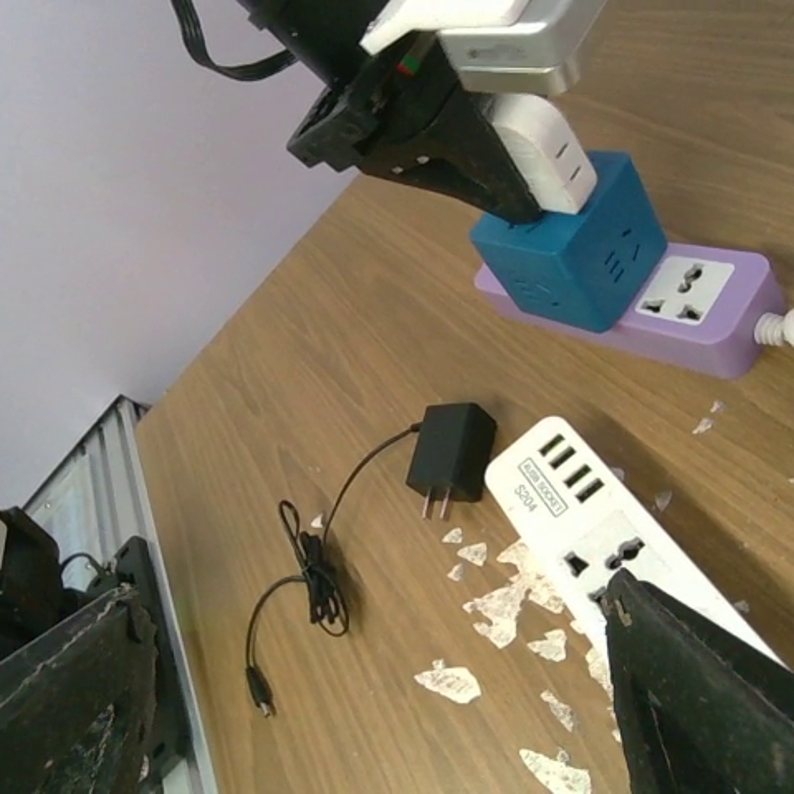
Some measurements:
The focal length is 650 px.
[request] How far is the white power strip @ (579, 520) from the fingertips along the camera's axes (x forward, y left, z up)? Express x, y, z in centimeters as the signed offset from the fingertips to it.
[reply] (17.7, -8.5, -1.8)
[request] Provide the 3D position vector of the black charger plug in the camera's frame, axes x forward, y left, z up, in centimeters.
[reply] (34.3, -4.0, -2.4)
